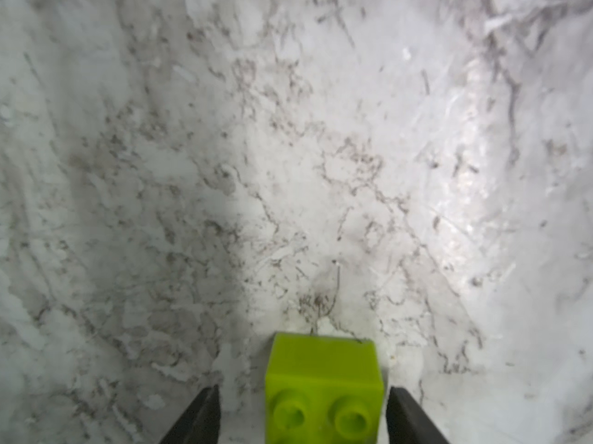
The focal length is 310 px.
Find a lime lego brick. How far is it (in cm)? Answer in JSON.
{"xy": [323, 393], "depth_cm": 8.2}
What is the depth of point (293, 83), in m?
0.08
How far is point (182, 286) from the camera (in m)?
0.10
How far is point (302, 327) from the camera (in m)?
0.10
